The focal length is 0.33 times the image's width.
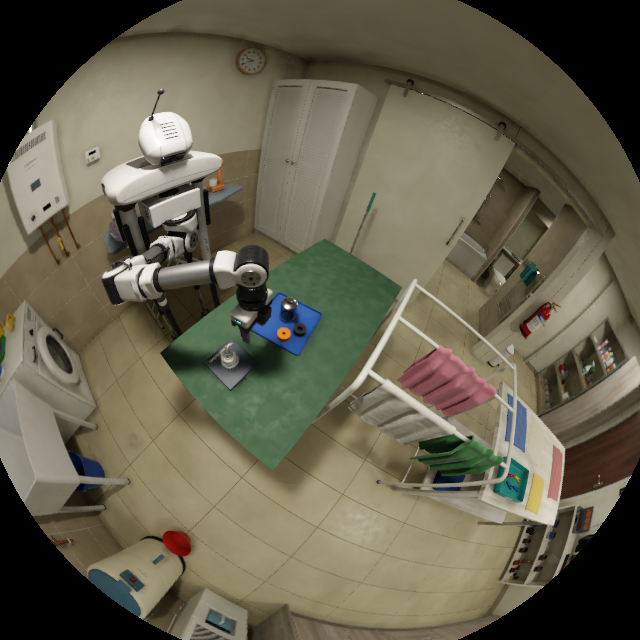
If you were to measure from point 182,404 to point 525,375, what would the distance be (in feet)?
14.693

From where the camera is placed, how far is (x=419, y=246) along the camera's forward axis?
1.769 m

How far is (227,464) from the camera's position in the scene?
1.027 metres

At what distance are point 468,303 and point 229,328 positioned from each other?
340.1cm

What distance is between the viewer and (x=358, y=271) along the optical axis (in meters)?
1.049

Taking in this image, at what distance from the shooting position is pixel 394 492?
1104mm

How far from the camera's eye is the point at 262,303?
0.432 metres

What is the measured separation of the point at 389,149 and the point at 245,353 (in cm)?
193.1

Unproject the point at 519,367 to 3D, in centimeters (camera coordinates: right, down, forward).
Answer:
(323.9, 77.1, 224.9)

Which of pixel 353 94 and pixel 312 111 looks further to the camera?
pixel 312 111

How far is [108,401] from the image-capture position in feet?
3.081

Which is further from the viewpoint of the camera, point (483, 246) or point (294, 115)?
point (483, 246)

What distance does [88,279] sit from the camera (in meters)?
0.899

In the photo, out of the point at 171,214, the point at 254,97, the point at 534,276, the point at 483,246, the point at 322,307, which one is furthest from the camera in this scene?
the point at 483,246

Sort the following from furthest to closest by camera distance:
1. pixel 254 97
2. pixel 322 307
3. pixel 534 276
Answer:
pixel 534 276
pixel 254 97
pixel 322 307

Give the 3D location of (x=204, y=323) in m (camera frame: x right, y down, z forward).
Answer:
(-0.416, 0.013, 0.678)

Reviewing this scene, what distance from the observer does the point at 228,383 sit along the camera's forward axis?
0.568 meters

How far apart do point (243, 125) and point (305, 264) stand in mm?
1649

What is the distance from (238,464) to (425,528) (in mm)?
1537

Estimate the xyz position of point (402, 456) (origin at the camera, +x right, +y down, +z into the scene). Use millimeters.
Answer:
(633, 1048, 1289)

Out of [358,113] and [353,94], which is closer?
[353,94]

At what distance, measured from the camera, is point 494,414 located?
165.8cm

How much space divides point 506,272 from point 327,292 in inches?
177.21
